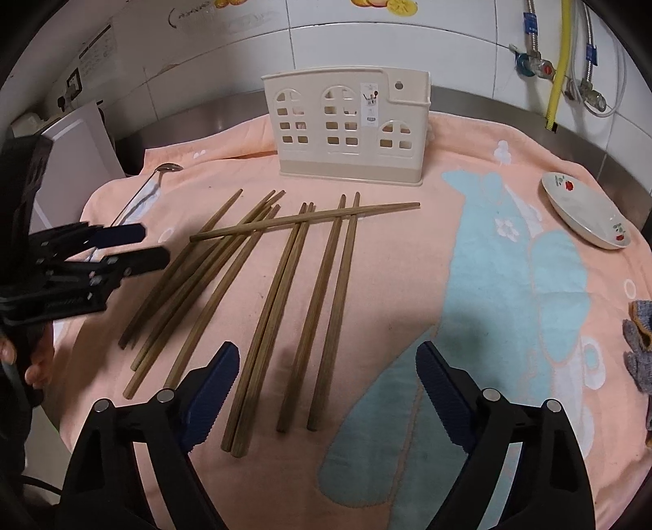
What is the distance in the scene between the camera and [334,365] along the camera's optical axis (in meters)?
0.151

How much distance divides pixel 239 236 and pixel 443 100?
13.97 inches

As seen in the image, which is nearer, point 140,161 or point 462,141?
point 462,141

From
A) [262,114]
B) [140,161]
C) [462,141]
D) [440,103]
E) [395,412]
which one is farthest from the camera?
[140,161]

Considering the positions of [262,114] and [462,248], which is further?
[262,114]

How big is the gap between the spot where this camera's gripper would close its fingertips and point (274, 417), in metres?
0.057

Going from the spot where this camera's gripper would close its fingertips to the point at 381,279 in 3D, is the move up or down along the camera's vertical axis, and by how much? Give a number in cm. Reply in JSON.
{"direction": "up", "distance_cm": 3.5}

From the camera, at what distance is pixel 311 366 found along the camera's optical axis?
151 millimetres

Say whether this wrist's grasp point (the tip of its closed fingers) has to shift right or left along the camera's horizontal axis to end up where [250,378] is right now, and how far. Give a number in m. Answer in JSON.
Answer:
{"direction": "left", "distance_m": 0.049}

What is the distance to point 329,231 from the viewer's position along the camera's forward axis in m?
0.234

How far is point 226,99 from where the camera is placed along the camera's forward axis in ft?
1.081

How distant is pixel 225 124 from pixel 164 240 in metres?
0.259

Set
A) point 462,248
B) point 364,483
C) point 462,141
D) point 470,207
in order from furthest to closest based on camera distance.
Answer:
point 462,141
point 470,207
point 462,248
point 364,483

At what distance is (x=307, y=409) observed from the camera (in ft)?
0.438

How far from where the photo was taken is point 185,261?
0.740 ft

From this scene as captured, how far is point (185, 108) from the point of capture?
362 millimetres

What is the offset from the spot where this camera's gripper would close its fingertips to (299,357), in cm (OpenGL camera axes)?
(-1.8, -1.5, -2.6)

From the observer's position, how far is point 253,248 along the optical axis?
22.8cm

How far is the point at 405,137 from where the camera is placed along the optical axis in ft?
0.776

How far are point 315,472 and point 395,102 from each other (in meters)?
0.315

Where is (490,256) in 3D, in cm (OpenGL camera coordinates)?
(15.3, 1.9, -19.7)

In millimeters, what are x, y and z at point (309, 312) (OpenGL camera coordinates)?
(-11, -25, -176)

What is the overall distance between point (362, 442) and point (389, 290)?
110mm

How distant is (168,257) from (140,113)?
1.676 feet

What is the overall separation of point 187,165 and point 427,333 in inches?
17.60

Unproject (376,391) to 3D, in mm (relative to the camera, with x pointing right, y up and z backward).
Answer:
(31, -68, -137)
